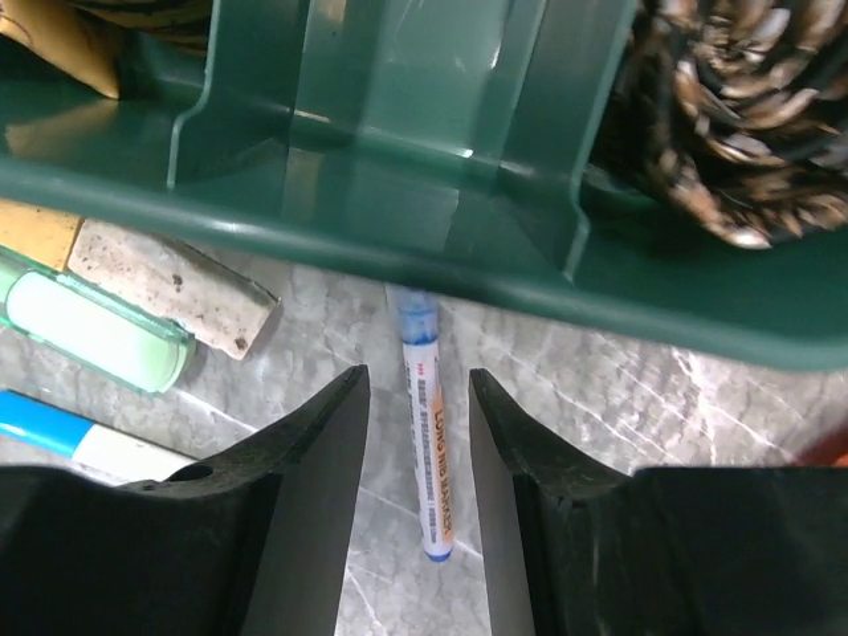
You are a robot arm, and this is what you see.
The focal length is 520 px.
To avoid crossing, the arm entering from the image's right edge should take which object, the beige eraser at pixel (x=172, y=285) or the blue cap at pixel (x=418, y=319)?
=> the blue cap
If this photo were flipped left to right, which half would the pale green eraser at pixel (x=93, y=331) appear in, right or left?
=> right
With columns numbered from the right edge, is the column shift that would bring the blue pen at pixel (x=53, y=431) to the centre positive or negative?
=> negative
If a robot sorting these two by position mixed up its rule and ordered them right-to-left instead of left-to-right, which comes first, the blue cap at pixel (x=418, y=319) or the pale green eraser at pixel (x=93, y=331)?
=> the blue cap
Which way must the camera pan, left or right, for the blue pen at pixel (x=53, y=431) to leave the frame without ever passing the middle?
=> right
